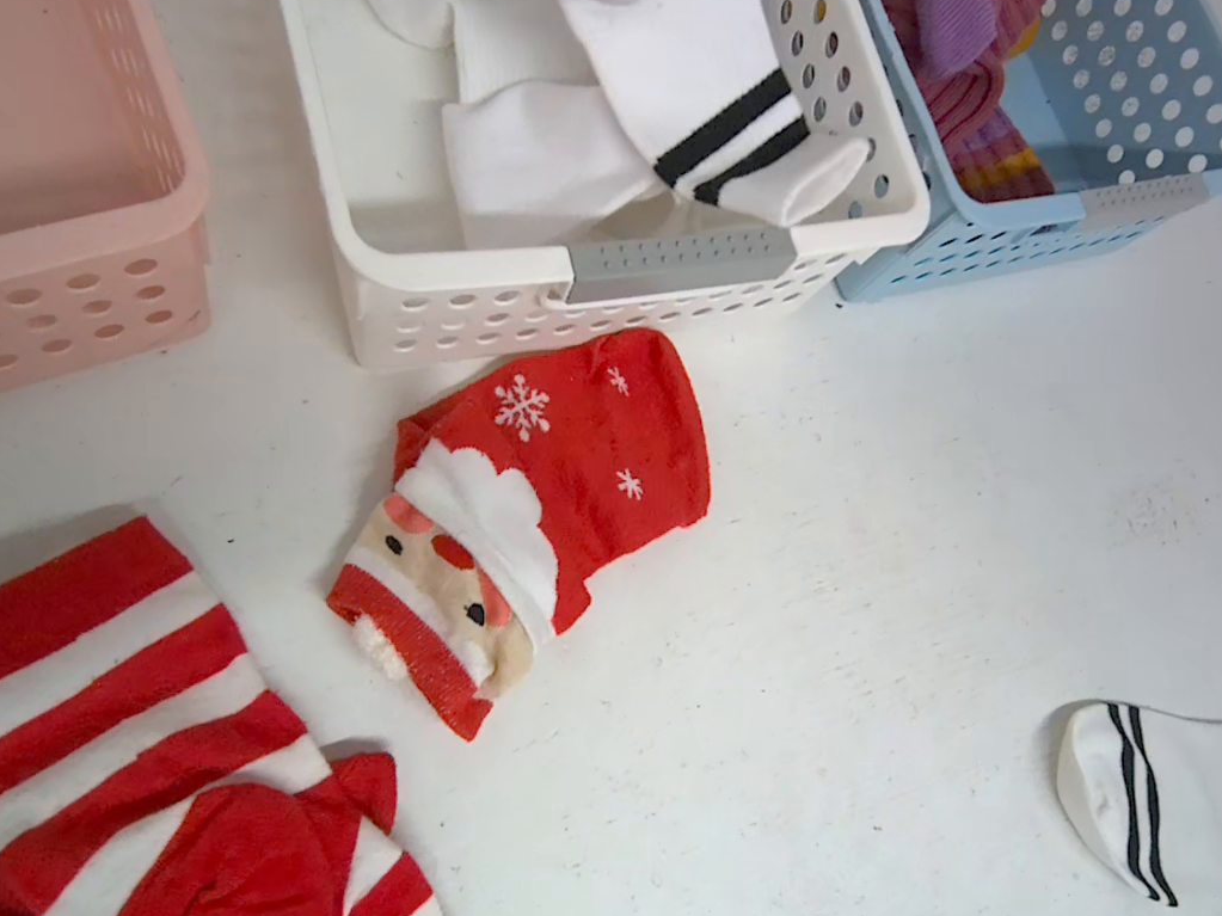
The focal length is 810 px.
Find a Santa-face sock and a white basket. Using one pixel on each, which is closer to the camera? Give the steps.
Santa-face sock: pixel (552, 463), depth ≈ 29.5 cm
White basket: pixel (417, 284), depth ≈ 22.0 cm
Comparison: 22.0 < 29.5
Closer to the camera: white basket
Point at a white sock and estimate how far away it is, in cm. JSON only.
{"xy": [1197, 803], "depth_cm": 36.4}
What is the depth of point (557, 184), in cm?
29.6
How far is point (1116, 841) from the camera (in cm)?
34.1
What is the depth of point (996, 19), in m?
0.35
